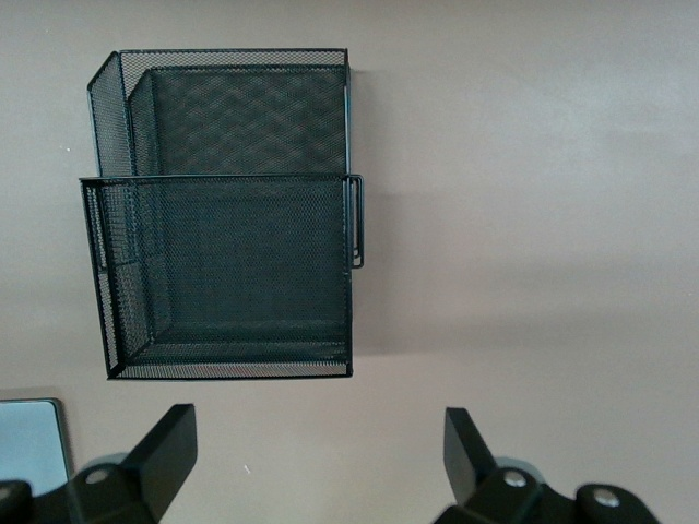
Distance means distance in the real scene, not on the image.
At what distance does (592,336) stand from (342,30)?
51.6 cm

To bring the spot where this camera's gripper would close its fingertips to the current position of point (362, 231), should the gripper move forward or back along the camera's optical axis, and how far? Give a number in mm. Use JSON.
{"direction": "forward", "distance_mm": 252}

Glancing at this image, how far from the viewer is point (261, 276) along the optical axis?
54.7cm

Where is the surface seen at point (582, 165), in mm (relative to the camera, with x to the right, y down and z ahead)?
(293, -125, 534)

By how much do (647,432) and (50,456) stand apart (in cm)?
85.4

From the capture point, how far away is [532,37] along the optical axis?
50.6 cm

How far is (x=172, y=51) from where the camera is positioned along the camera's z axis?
1.473ft

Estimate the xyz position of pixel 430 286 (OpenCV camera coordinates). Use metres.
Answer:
(0.104, 0.030, 0.561)

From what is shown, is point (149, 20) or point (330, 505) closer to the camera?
point (149, 20)

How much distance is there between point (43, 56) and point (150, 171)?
0.191m

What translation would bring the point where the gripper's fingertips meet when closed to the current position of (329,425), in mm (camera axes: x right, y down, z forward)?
(-22, 169, 433)

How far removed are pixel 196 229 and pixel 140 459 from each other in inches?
17.93

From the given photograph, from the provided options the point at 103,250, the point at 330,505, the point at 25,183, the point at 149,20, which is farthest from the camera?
the point at 330,505

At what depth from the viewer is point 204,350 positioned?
450 millimetres

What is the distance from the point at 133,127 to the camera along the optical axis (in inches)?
18.37

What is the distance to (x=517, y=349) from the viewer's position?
1.897ft

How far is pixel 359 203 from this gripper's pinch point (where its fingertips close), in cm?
27.1

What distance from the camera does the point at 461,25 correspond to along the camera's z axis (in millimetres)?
503

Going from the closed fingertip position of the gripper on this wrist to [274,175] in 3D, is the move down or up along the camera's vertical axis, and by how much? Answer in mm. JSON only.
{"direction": "up", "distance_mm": 142}

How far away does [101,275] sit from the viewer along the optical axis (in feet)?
1.359

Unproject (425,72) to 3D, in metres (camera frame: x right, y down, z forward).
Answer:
(0.089, -0.233, 0.513)

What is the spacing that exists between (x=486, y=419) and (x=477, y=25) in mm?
518

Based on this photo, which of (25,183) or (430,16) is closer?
(430,16)

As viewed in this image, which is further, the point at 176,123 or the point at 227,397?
the point at 227,397

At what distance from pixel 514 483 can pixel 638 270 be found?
1.877 ft

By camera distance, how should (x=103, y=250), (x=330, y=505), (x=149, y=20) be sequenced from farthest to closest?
(x=330, y=505), (x=149, y=20), (x=103, y=250)

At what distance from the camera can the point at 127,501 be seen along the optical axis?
0.319ft
